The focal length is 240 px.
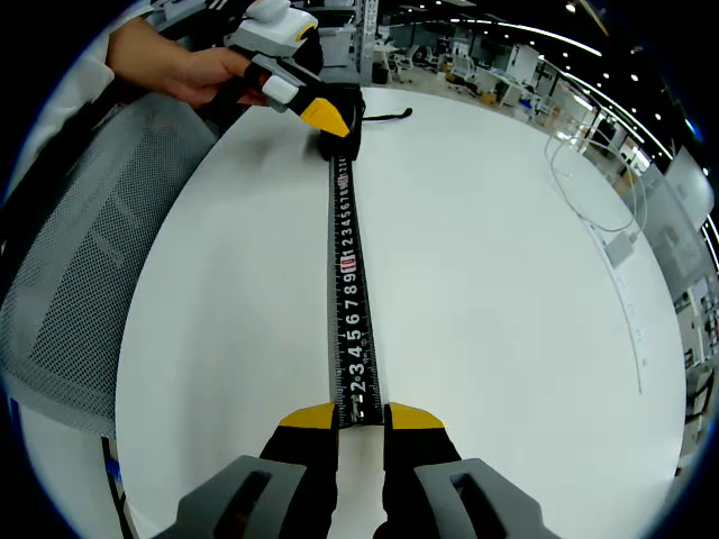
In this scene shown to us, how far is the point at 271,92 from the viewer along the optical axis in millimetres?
163

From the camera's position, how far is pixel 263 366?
13.4 cm

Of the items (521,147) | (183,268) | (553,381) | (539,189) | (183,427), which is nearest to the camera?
(183,427)

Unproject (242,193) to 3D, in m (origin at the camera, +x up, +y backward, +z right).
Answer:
(0.095, -0.211, -0.125)

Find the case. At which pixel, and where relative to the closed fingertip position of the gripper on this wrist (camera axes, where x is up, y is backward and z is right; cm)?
(337, 146), offset (21.6, -10.5, -3.2)

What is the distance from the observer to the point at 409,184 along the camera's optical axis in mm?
226

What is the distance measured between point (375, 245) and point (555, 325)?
0.177 m

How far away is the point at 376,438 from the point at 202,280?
170 millimetres

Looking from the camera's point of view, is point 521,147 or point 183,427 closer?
point 183,427

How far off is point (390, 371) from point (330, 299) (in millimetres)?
61

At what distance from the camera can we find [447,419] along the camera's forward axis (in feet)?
0.411

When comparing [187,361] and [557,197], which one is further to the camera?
[557,197]

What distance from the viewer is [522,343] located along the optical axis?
151 millimetres

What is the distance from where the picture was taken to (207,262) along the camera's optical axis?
16.8 centimetres

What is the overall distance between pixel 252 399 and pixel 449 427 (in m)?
0.124

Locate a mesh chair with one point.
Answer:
[79, 248]

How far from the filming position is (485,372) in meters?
0.140

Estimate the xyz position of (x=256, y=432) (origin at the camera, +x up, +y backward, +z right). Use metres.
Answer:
(-0.089, -0.113, -0.064)

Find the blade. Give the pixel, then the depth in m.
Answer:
[351, 286], 0.158 m

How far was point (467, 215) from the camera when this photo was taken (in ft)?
0.692
